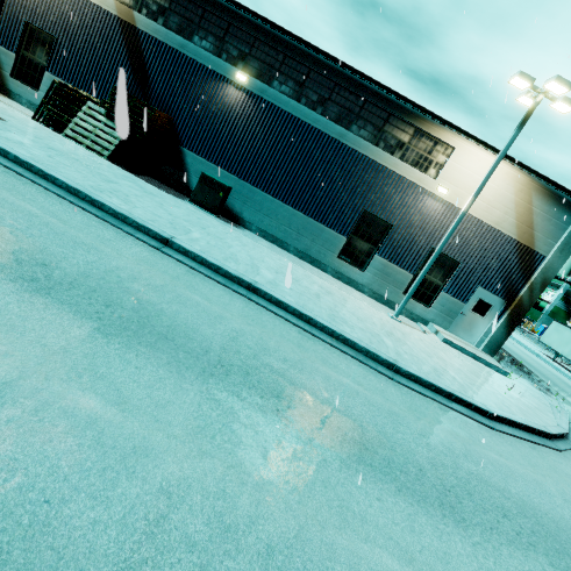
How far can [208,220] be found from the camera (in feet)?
44.2

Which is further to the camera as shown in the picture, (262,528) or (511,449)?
(511,449)

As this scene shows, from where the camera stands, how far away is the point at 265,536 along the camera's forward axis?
133 inches

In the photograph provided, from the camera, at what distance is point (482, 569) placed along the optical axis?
455cm

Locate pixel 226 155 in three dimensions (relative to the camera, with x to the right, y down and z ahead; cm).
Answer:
(-268, -587, 1663)

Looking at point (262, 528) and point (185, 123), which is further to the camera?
point (185, 123)

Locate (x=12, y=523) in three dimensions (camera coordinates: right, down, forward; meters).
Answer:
(-1.82, 1.58, 2.46)

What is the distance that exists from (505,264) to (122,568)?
18109 mm

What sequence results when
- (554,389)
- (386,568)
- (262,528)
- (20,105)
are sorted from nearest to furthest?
(262,528), (386,568), (20,105), (554,389)

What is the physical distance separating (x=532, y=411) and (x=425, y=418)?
7.15 meters

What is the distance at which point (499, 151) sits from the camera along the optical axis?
1558cm

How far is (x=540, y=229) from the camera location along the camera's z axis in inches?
642

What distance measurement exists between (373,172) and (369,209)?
1606mm

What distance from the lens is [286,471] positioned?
4276 millimetres

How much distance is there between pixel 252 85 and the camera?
625 inches

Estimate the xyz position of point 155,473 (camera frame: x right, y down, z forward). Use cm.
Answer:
(-118, 169, 335)

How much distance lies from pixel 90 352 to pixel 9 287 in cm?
146

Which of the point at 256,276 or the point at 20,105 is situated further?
the point at 20,105

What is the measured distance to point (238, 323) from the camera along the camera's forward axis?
23.8ft

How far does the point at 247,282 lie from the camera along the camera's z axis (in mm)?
9103

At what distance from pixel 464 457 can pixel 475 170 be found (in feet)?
42.3

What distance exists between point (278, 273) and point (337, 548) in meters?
8.37

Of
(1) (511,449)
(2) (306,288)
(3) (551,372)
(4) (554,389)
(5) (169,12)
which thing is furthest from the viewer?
(3) (551,372)
